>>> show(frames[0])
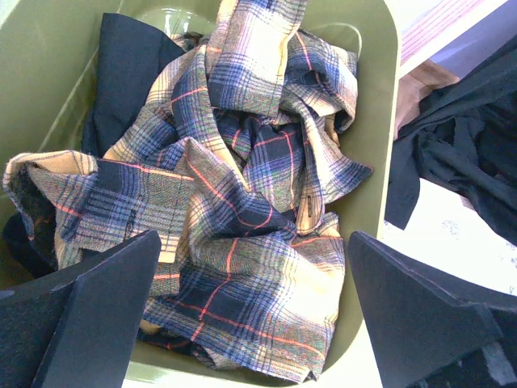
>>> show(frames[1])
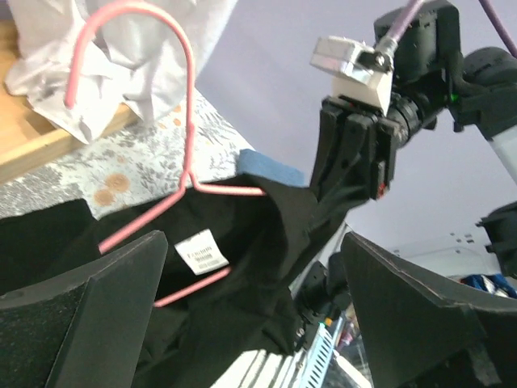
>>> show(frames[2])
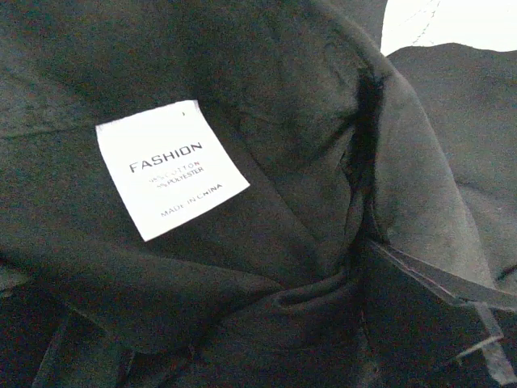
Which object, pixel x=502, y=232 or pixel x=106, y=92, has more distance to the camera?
Pixel x=502, y=232
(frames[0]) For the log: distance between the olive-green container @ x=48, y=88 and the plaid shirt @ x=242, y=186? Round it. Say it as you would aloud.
Seventeen centimetres
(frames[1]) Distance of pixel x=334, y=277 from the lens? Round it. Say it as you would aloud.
Fifty-six centimetres
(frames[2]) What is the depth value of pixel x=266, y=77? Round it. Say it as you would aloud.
Ten centimetres
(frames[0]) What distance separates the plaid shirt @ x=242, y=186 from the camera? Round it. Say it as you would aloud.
Twenty centimetres
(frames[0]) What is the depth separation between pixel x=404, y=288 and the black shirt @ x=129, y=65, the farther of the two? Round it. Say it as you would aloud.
Sixteen centimetres
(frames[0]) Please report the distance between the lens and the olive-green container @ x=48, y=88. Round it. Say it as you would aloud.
Twenty-four centimetres
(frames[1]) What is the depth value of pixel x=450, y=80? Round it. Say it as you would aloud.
Thirty centimetres
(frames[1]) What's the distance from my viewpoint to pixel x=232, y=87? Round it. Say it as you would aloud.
Eighty-six centimetres
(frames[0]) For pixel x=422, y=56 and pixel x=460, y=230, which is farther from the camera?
Pixel x=460, y=230
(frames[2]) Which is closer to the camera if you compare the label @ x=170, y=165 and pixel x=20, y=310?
Pixel x=20, y=310
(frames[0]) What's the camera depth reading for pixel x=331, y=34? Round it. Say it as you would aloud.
Thirty-six centimetres
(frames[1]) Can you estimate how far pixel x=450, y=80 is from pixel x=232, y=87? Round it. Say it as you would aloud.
Sixty-four centimetres
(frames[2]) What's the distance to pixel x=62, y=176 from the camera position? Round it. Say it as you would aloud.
Eight centimetres
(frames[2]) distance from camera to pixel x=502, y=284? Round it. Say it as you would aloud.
Fourteen centimetres
